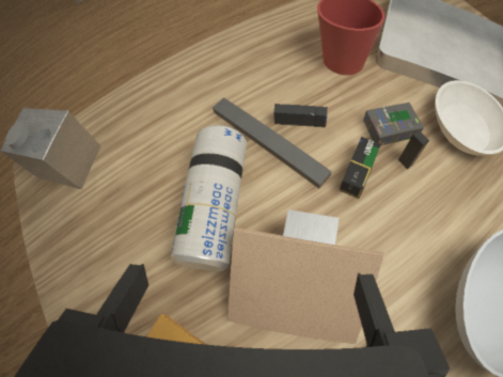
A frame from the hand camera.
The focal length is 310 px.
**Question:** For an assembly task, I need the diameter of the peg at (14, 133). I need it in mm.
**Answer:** 31 millimetres

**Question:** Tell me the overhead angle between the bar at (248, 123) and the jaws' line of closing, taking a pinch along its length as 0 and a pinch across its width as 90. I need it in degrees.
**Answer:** 39 degrees

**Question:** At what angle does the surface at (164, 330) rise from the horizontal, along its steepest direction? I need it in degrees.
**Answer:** 0 degrees

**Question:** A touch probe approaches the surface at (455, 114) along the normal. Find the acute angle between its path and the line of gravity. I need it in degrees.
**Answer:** 0 degrees

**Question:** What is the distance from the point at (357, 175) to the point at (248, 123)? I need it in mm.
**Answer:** 134 millimetres

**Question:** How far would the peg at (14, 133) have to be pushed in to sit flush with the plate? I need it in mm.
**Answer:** 11 millimetres

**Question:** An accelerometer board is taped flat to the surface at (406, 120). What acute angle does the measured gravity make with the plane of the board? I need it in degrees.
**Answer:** 90 degrees

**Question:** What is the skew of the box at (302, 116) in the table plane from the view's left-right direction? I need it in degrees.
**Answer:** 8 degrees

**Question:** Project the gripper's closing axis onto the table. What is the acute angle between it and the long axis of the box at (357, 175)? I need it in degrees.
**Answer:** 65 degrees

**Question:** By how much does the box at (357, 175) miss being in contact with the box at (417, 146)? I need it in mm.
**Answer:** 26 millimetres

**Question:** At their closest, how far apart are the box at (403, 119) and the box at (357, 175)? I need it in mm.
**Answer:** 10 millimetres

